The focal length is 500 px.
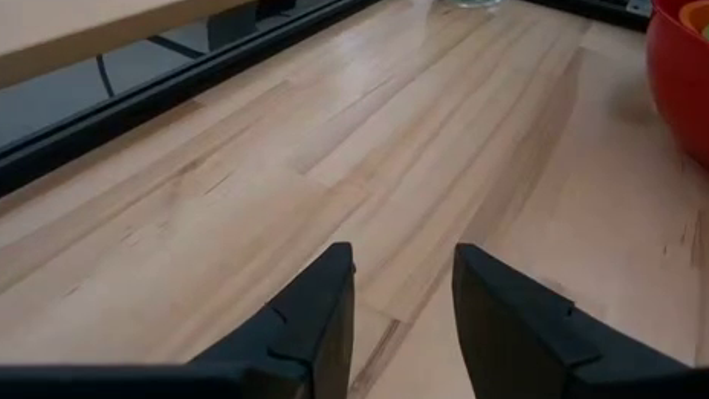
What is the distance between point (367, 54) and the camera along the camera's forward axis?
509 mm

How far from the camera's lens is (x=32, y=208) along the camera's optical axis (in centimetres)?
31.0

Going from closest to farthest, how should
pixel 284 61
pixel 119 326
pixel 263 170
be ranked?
pixel 119 326
pixel 263 170
pixel 284 61

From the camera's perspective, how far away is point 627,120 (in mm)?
451

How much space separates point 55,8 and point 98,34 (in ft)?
0.176

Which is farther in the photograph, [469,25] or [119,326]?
[469,25]

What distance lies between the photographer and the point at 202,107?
40.9 cm

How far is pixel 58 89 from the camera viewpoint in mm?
421

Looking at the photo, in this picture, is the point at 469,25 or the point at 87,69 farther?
the point at 469,25

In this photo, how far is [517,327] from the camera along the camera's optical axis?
0.073 metres

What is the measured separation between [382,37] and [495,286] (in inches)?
19.66

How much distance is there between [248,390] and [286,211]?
0.953ft

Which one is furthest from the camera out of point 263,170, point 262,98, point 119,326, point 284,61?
point 284,61

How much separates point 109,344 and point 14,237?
10.2cm

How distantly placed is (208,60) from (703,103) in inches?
15.51

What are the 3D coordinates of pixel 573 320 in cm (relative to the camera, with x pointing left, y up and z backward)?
(-3.2, -1.7, -7.1)

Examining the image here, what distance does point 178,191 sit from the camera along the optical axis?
33.1cm

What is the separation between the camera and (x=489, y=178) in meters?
0.368

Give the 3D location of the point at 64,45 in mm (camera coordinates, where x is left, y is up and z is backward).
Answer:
(239, 128, -409)

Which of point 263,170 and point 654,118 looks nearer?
point 263,170

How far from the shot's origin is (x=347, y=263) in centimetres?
9.4

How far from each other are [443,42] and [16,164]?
422mm

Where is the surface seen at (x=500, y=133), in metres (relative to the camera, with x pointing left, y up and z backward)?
(-0.124, 0.056, -0.415)
